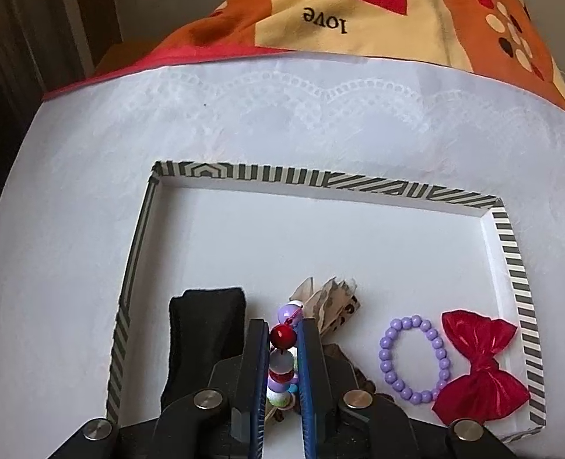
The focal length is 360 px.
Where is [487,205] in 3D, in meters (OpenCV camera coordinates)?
(0.208, -0.026, 0.320)

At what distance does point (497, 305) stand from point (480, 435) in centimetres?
28.4

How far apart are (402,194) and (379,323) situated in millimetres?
120

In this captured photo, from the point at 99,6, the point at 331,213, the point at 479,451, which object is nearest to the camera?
the point at 479,451

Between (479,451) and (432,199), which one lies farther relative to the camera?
(432,199)

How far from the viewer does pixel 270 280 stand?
11.06 inches

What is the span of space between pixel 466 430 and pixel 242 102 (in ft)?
1.058

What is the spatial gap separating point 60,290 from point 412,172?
0.337 meters

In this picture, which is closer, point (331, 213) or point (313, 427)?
point (313, 427)

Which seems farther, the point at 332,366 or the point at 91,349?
the point at 91,349

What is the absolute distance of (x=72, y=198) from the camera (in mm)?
293

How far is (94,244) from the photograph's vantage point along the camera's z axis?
277 millimetres

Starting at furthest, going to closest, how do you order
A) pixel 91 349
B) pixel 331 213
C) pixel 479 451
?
1. pixel 331 213
2. pixel 91 349
3. pixel 479 451

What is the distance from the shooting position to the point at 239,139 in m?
0.322

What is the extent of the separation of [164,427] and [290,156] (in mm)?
280

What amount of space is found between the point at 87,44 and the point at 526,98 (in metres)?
0.717

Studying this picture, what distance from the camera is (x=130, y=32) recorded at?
62.0 centimetres

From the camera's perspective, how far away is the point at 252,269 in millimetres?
284

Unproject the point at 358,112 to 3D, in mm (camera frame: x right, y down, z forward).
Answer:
(75, -116, 337)

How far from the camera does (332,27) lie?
0.361 m

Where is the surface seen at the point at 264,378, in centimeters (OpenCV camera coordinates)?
(-0.5, 4.1, 9.3)

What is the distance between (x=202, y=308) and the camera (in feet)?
0.762

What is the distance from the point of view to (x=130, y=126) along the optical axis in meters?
0.316
